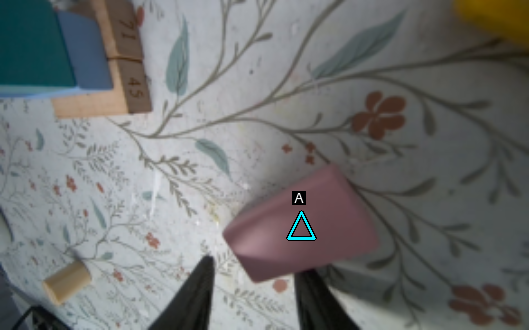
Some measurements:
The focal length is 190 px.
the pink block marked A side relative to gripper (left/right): Right
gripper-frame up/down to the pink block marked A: Up: 1.3 inches
